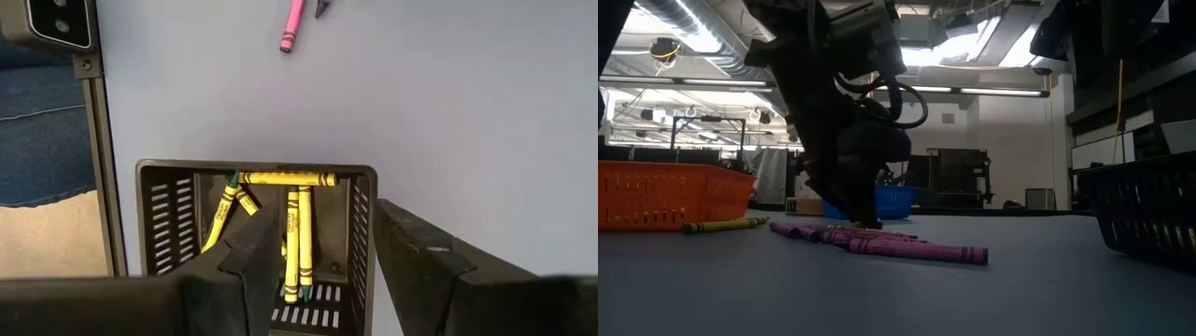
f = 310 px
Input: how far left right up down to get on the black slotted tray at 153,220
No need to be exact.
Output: left: 11 cm / down: 5 cm
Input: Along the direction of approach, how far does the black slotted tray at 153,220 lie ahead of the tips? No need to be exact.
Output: 9 cm
